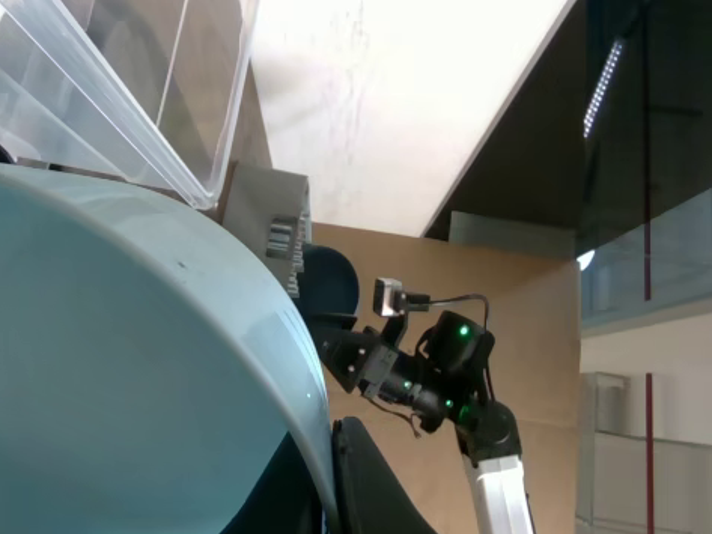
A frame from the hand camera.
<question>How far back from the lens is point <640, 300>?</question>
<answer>257 centimetres.</answer>
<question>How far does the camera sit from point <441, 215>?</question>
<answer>118 centimetres.</answer>
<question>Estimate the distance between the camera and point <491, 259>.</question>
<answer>131 centimetres.</answer>
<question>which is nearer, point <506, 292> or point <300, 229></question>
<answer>Point <300, 229>.</answer>
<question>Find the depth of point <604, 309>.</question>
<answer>283 centimetres.</answer>
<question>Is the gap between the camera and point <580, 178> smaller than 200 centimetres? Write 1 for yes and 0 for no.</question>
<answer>1</answer>
